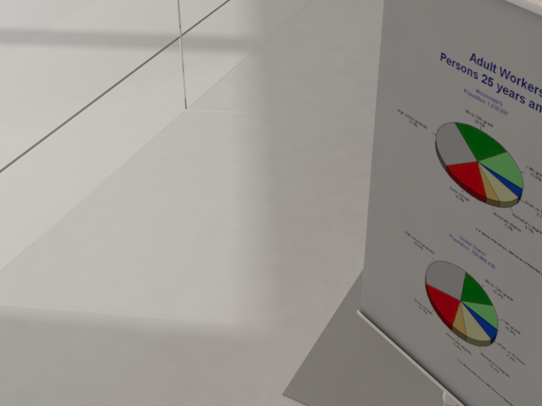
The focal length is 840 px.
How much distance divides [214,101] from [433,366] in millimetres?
3324

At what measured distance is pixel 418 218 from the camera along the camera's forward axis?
6.47ft

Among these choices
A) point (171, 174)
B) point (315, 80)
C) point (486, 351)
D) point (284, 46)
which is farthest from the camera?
point (284, 46)

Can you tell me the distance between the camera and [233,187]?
4.52m

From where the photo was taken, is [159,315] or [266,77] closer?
[159,315]

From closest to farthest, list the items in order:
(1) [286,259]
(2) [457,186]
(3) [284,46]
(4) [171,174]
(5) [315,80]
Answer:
(2) [457,186] < (1) [286,259] < (4) [171,174] < (5) [315,80] < (3) [284,46]

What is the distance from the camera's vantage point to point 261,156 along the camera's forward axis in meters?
4.75

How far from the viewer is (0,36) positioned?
11.5ft

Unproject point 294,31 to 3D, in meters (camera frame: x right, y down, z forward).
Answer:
(0.17, -1.23, 5.98)

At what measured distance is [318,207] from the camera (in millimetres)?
4380

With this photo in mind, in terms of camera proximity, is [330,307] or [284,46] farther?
[284,46]

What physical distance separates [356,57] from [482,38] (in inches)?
163

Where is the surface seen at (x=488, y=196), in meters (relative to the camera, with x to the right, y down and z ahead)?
(0.44, -0.01, 1.75)

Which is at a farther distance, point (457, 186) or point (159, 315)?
point (159, 315)

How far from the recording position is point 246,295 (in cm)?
387

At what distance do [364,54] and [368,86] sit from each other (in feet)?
1.42

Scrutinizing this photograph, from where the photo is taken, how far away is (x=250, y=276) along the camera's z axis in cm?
397

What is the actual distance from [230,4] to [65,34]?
1.60 meters

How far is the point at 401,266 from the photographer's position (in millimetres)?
2101

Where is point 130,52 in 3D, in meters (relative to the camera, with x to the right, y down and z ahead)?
(-0.75, -0.80, 4.42)

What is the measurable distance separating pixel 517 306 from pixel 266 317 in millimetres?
2051

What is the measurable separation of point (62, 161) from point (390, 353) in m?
1.84

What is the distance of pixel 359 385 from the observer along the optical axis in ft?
11.4
